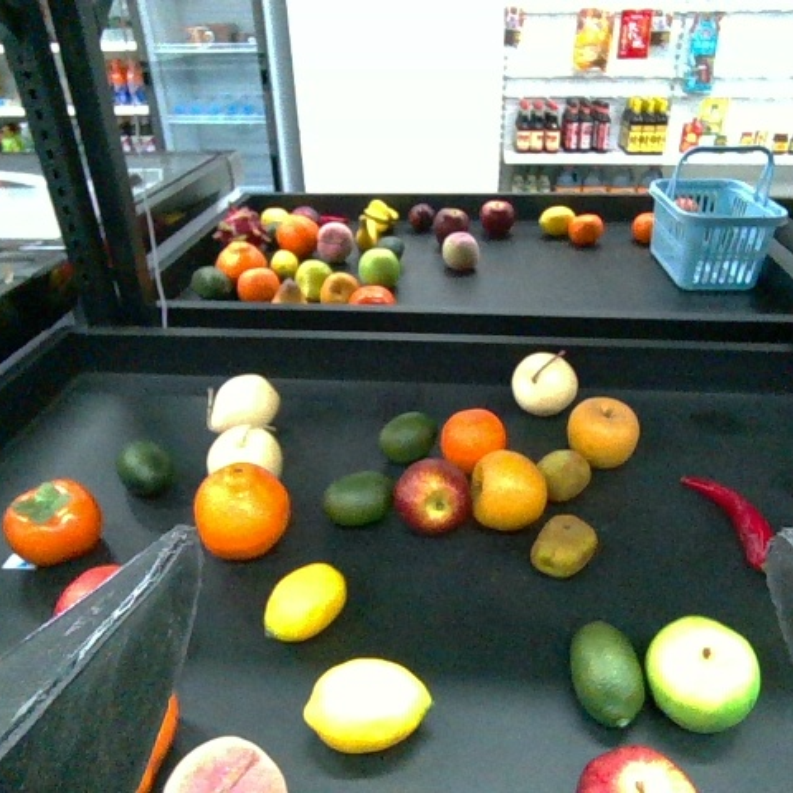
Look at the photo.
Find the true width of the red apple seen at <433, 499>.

Something like 8.1 cm.

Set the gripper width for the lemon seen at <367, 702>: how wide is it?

7.9 cm

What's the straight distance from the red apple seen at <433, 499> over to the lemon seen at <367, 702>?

I'd say 23.6 cm.

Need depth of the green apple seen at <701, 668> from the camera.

Its depth is about 49.8 cm.

